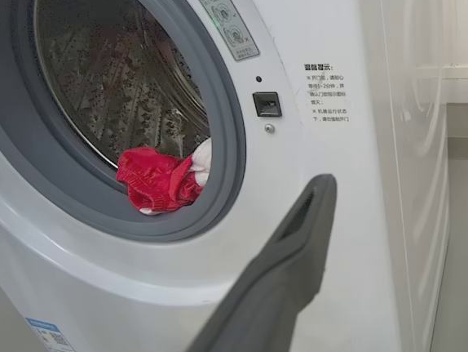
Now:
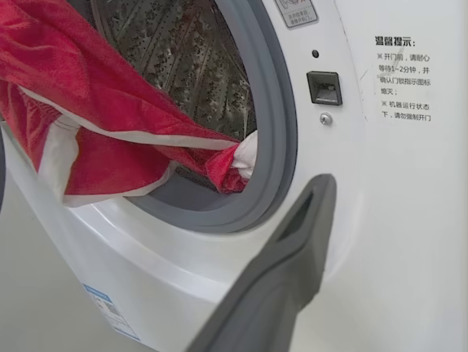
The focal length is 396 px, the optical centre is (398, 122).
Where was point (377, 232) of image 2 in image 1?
hidden
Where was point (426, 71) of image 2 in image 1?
[341, 86]
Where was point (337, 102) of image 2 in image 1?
[278, 114]
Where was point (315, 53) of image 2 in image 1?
[258, 78]
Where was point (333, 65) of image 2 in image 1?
[273, 87]
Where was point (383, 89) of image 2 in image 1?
[313, 101]
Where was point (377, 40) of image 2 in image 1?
[305, 67]
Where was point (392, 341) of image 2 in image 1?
[334, 306]
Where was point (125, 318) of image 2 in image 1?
[73, 347]
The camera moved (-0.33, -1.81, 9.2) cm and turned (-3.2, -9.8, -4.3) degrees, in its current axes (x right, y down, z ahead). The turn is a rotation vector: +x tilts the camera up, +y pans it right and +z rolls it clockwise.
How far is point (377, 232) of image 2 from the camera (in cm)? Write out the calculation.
Same point in image 1: hidden, so can't triangulate
Depth ≈ 26.6 cm
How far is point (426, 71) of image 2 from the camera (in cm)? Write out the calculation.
Same point in image 1: (341, 86)
Lens distortion: small
Corrected for the turn = (341, 86) rotated by (3.2, 9.8, 4.3) degrees = (413, 62)
Disparity in x = 413 - 426 = -13 px
Pixels from centre = 413 - 398 = 15 px
Depth = (focal length × move right - pixels from centre × move ahead) / disparity = (396 × (-0.33) - 15 × 9.2) / (-13) = (-130.68 - 138) / (-13) = -268.68 / (-13) = 20.7 cm
